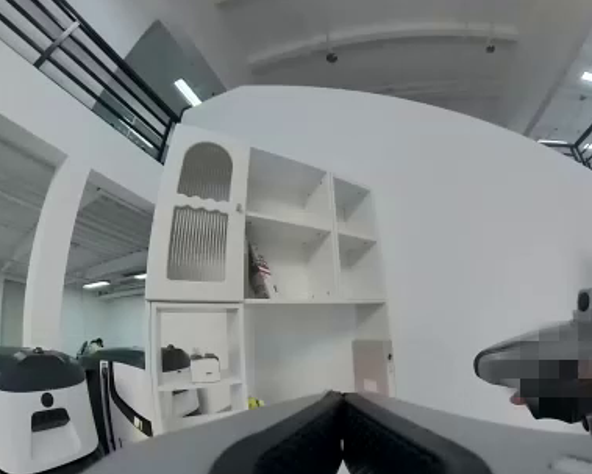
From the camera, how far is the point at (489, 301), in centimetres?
87.2
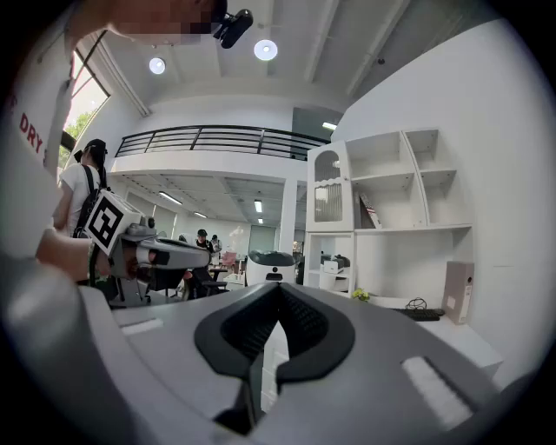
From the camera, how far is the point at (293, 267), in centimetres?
134.6
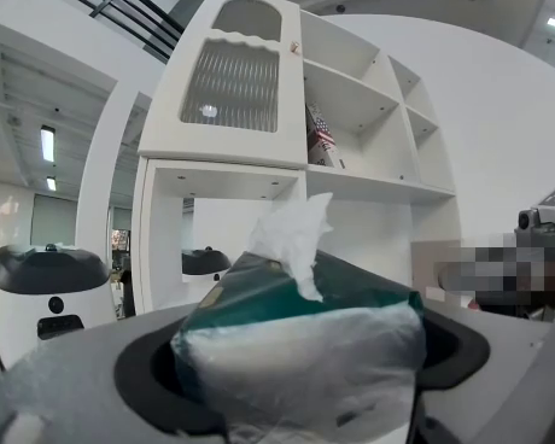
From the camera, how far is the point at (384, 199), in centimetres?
61.7
